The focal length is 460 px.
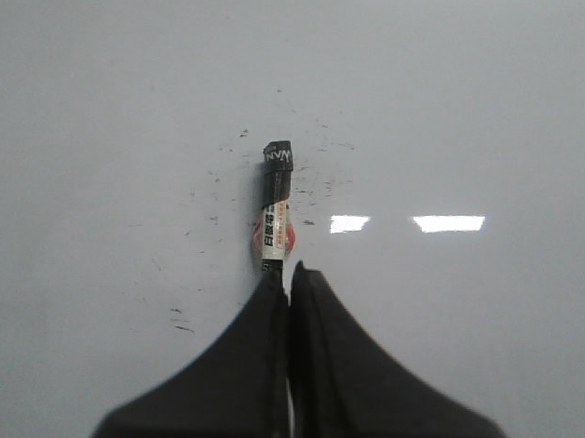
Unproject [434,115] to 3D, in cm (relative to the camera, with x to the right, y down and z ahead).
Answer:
(10.5, -7.6, 33.5)

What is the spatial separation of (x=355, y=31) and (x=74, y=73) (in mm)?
212

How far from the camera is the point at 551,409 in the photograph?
1.048 feet

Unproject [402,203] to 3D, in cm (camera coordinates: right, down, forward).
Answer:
(8.0, -1.2, 33.2)

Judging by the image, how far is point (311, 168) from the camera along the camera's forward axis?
333 millimetres

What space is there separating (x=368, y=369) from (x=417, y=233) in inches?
10.69

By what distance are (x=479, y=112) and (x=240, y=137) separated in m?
0.177

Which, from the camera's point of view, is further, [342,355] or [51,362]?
[51,362]

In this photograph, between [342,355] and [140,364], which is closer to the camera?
[342,355]

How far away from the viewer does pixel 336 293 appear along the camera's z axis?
0.327 m

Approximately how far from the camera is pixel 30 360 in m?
0.330

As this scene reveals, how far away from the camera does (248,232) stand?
32.8cm

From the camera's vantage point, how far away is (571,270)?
32.5 centimetres

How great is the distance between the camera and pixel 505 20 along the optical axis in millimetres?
337

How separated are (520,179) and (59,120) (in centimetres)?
33.9

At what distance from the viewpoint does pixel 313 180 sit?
333 millimetres

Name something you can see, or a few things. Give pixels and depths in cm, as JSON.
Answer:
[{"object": "marker", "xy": [276, 205], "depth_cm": 30.4}]

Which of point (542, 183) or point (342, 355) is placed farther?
point (542, 183)
